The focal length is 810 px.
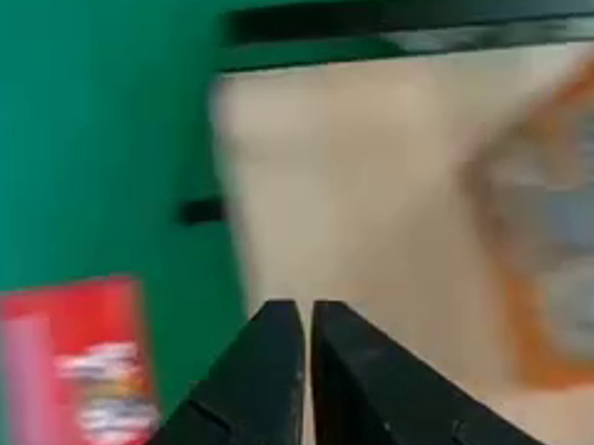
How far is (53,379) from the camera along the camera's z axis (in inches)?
9.08

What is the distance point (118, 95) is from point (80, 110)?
2.0cm

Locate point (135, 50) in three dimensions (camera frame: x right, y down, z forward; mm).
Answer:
(-81, -86, 398)

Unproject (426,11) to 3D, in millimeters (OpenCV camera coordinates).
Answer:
(36, -59, 228)

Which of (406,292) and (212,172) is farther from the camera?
(212,172)

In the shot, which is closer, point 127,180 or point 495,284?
point 495,284

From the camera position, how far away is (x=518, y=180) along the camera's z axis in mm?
222

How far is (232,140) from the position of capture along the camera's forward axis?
240 millimetres

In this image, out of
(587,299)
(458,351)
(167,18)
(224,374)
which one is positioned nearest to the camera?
(224,374)

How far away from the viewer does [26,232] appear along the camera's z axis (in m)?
0.361

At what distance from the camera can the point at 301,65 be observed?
0.252 metres

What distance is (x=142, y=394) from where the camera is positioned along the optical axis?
236 mm

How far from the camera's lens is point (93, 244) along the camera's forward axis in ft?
1.202

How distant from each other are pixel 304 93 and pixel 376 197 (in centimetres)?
3.9

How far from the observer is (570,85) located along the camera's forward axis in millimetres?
195

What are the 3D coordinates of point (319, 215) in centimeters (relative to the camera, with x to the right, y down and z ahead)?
(0.6, -0.2, 23.9)

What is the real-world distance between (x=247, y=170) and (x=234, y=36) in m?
0.042

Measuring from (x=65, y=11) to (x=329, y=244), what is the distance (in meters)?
0.231

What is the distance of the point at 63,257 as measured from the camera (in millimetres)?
362

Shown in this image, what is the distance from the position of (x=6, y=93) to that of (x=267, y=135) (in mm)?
191

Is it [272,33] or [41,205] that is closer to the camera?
[272,33]

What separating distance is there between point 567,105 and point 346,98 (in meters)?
0.075

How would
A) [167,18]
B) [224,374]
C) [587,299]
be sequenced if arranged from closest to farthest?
[224,374], [587,299], [167,18]
